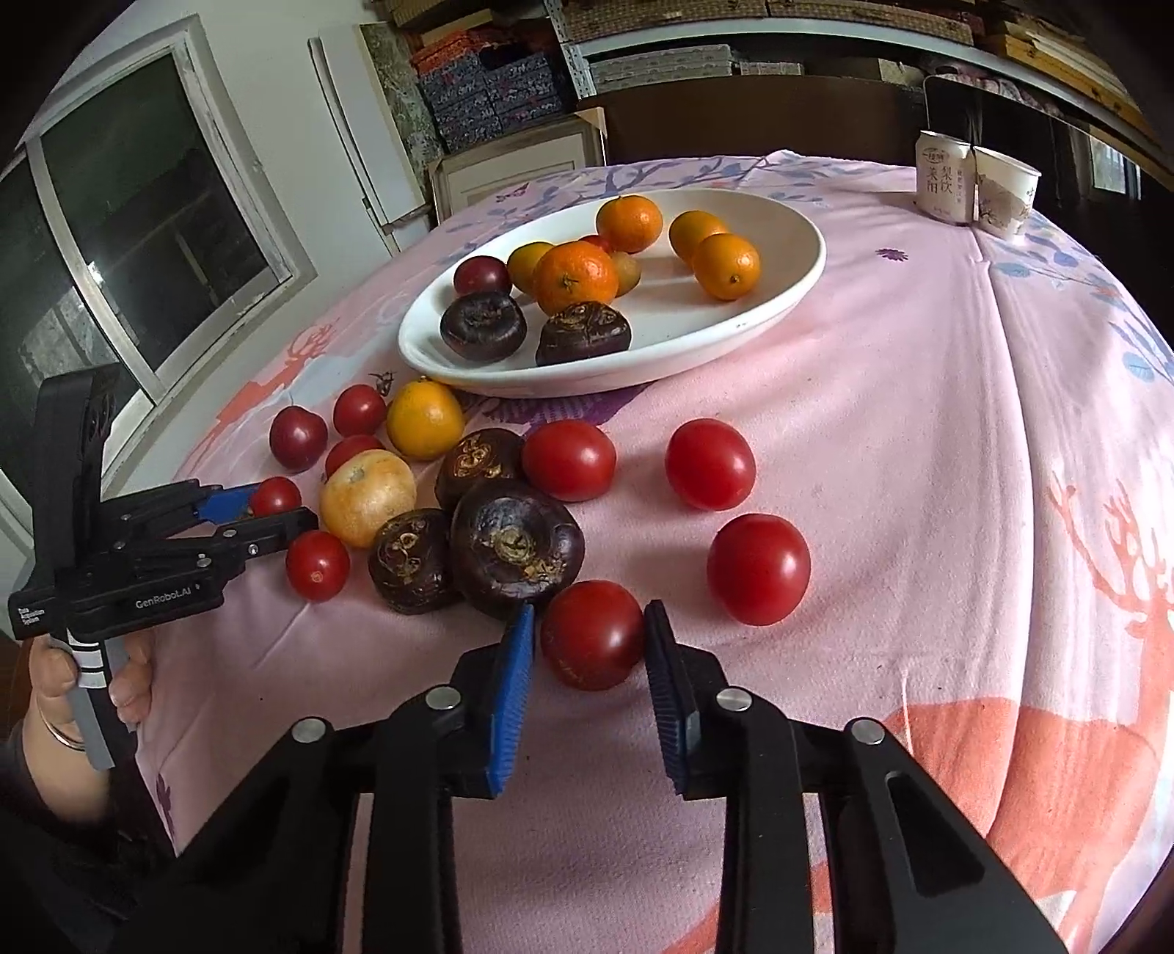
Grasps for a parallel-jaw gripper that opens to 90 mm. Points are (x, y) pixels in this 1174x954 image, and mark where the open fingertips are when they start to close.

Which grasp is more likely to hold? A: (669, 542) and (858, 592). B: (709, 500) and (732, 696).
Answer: A

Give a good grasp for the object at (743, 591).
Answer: [[670, 573], [843, 589]]

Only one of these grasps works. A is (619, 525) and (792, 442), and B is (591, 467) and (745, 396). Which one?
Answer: A

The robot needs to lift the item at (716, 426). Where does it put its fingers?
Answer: [[636, 514], [776, 447]]

